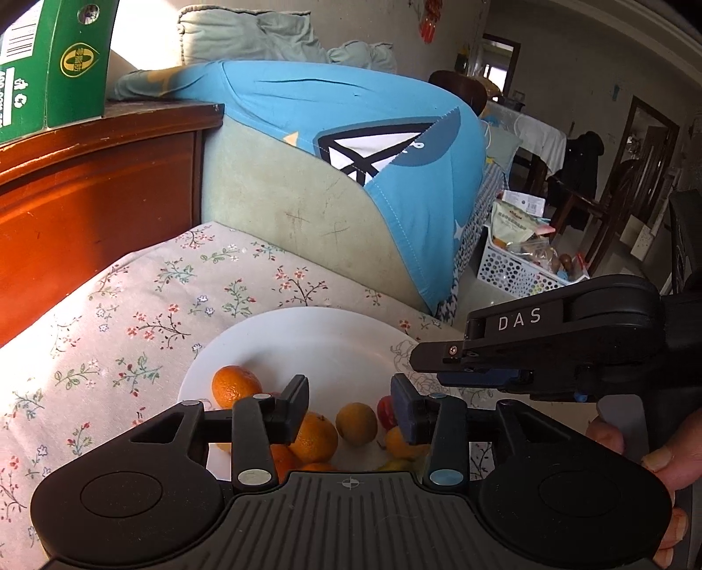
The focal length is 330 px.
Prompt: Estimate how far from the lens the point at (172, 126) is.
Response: 26.9 centimetres

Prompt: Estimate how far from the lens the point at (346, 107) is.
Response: 26.5 centimetres

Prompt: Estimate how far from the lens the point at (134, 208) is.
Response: 29.0 centimetres

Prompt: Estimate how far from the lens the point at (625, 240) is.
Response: 270.7 centimetres

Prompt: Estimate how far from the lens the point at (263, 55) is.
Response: 52.4 centimetres

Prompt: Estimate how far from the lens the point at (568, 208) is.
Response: 151.8 centimetres

